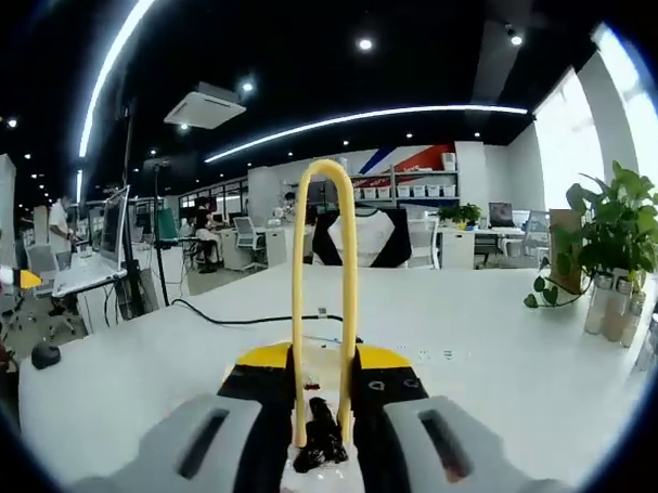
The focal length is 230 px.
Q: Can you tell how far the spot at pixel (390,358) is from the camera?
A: ~8.9 centimeters
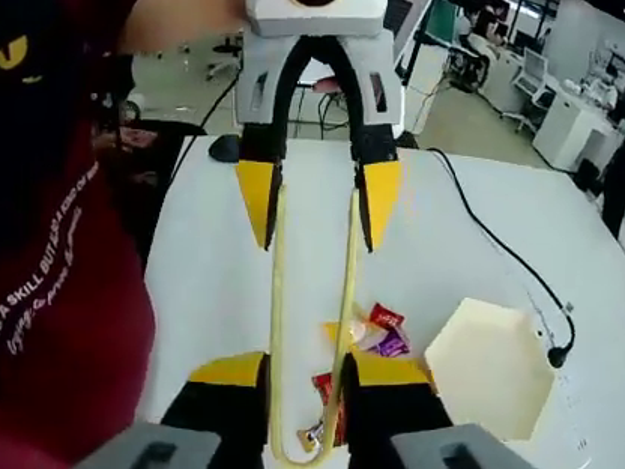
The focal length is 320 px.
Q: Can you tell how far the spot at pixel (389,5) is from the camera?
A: ~61.3 centimeters
